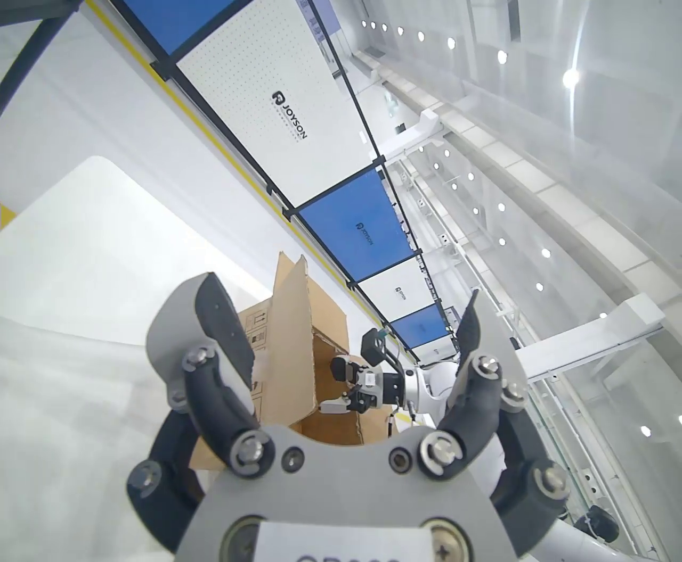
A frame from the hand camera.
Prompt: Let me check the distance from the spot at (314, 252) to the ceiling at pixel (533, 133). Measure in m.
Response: 6.33 meters

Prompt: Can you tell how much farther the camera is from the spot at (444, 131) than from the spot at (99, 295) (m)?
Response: 7.19 meters

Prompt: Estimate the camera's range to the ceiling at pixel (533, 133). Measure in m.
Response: 5.73 meters

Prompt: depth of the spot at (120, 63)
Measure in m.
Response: 1.37 meters

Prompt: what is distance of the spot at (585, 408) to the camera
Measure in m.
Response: 6.61 meters

